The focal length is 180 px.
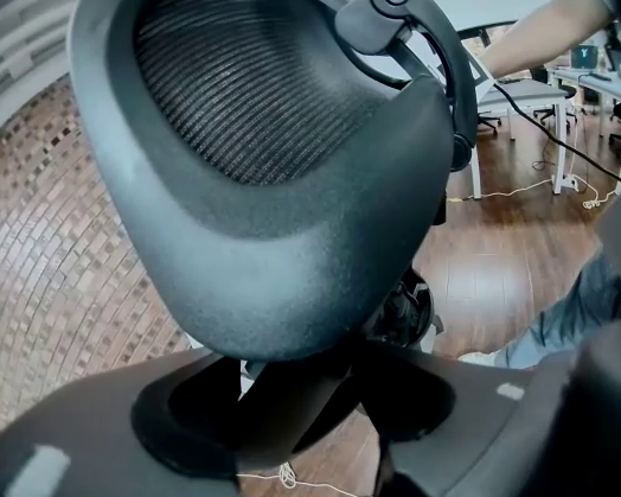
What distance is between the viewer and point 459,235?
111.0 cm

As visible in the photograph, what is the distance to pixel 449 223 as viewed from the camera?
1.217 meters

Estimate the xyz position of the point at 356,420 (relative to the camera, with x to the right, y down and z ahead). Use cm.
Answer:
(25.9, 91.9, 71.4)

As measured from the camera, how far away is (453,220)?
1.213m

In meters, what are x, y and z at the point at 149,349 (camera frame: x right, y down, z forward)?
(-0.856, 0.533, 0.664)

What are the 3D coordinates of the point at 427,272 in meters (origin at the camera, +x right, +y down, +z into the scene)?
(0.799, 0.154, 1.103)

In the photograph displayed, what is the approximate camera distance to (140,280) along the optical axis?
2.229 ft

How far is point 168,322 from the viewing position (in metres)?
0.763

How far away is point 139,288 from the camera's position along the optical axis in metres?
0.671

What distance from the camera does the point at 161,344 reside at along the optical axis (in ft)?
2.346

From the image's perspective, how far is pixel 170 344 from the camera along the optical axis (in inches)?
29.49

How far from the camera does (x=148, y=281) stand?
71.1 centimetres
